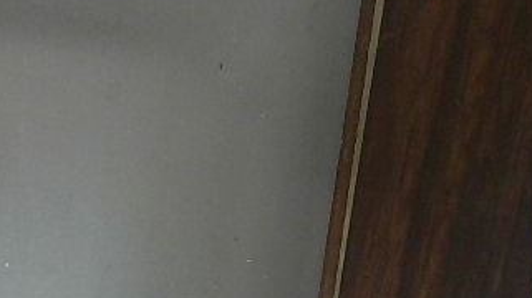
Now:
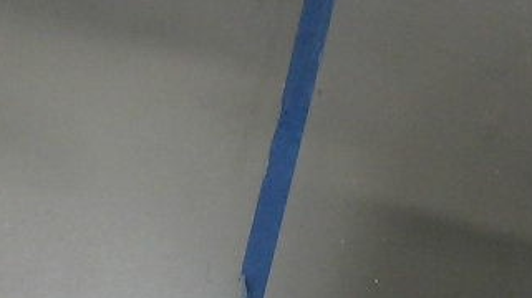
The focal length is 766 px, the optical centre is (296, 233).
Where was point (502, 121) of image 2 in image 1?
[124, 78]
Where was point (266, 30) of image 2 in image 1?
out of view
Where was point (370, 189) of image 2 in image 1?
out of view
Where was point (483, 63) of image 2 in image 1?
[89, 17]
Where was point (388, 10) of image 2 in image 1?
out of view
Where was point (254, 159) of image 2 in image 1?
out of view
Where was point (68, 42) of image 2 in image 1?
out of view
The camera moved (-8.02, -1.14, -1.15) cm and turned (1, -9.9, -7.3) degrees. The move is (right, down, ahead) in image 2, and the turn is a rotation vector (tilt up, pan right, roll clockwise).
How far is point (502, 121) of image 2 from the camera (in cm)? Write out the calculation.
Same point in image 1: (124, 78)
Lens distortion: small
With the camera's turn undone = (124, 78) rotated by (-1, 9.9, 7.3) degrees = (279, 83)
Disparity in x = 279 − 502 = -223 px
Pixels from centre = 279 − 296 = -17 px
Depth = (focal length × move right − pixels from centre × move ahead) ÷ disparity = (766 × (-8.02) − (-17) × (-1.15)) ÷ (-223) = (-6143.32 − 19.55) ÷ (-223) = -6162.87 ÷ (-223) = 27.6 cm
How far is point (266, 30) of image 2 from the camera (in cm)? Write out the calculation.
Same point in image 1: out of view, so can't triangulate
Estimated depth ≈ 24.9 cm
